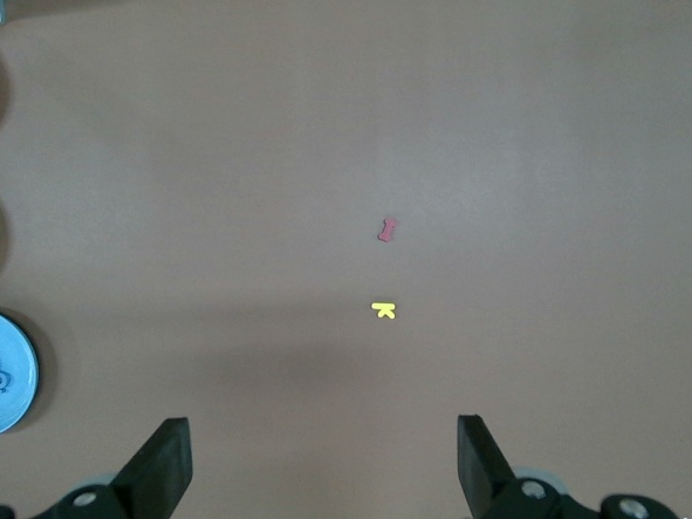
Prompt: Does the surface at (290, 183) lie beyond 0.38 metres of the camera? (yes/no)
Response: Yes.

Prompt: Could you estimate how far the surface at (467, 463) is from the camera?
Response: About 13.8 centimetres.

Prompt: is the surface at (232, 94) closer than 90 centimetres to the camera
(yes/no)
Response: Yes.

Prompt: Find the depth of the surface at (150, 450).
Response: Somewhere near 12.6 centimetres.

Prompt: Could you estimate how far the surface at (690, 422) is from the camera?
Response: I'd say 64.4 centimetres.

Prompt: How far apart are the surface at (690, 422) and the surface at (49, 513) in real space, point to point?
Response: That's roughly 80.5 centimetres.

